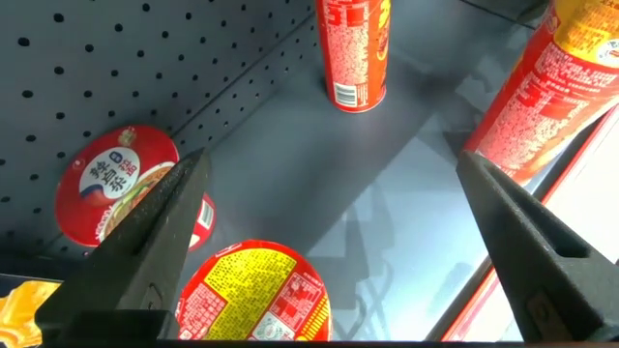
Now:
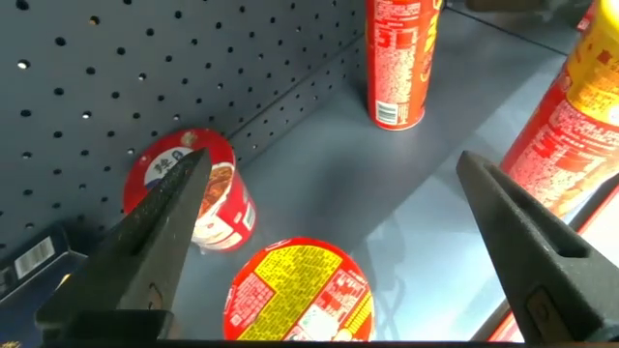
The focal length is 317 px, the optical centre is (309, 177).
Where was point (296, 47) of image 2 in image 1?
[243, 28]
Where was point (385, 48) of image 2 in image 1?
[336, 26]
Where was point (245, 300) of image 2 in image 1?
[194, 313]
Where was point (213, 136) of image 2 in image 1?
[155, 133]
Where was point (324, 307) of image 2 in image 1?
[279, 315]
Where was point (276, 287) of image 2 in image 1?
[227, 296]
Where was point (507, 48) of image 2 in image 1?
[467, 20]
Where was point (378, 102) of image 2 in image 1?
[336, 84]
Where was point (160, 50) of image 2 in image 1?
[77, 39]
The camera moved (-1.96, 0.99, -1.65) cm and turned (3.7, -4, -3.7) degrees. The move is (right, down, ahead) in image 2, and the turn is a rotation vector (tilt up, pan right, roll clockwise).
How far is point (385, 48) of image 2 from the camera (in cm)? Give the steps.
Match in image 1: (336, 26)
Lens distortion: small
Without the rotation = (336, 26) rotated by (-3.7, 4, 3.7) degrees = (366, 52)
Parallax in x = 366 - 385 = -19 px
Pixels from centre = 366 - 309 = 57 px
Depth = (focal length * move right - pixels from centre * move ahead) / parallax = (317 * (-1.96) - 57 * (-1.65)) / (-19) = (-621.32 - (-94.05)) / (-19) = -527.27 / (-19) = 27.8 cm
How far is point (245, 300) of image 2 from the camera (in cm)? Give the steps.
Match in image 1: (194, 313)
Lens distortion: small
Without the rotation = (194, 313) rotated by (-3.7, 4, 3.7) degrees = (206, 327)
Parallax in x = 206 - 245 = -39 px
Pixels from centre = 206 - 309 = -103 px
Depth = (focal length * move right - pixels from centre * move ahead) / parallax = (317 * (-1.96) - (-103) * (-1.65)) / (-39) = (-621.32 - 169.95) / (-39) = -791.27 / (-39) = 20.3 cm
